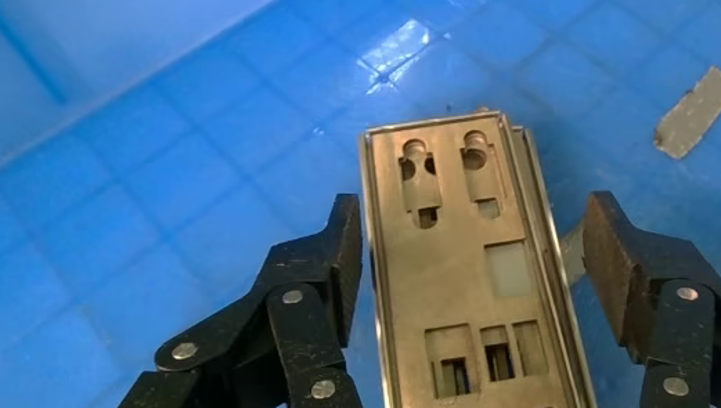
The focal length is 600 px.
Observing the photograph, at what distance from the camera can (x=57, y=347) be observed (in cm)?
18.6

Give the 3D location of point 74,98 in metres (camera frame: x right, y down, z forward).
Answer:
(-0.100, -0.037, 0.224)

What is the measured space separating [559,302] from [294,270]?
0.223 ft

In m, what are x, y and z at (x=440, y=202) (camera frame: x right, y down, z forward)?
(0.023, 0.000, 0.170)

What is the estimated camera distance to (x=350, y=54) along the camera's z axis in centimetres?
23.3

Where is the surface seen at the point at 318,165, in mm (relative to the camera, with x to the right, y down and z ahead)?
(-13, -13, 209)

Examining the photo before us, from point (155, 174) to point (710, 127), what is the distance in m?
0.192

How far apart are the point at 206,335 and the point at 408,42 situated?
6.06 inches

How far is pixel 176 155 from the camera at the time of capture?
0.218 metres

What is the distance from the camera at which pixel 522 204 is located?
16.5cm

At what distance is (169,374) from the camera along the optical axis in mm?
105

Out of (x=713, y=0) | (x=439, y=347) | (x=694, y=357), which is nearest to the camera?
(x=694, y=357)

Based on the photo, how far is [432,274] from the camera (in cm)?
15.9

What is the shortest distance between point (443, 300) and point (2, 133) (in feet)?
0.530

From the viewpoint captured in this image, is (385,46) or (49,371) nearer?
(49,371)

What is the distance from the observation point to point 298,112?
22.1cm

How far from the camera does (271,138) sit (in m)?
0.217

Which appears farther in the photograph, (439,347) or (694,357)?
(439,347)

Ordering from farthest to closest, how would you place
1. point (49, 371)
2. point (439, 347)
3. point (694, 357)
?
point (49, 371) → point (439, 347) → point (694, 357)

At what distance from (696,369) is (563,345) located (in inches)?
2.11

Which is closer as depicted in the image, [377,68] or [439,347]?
[439,347]

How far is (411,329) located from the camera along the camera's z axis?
5.98 inches
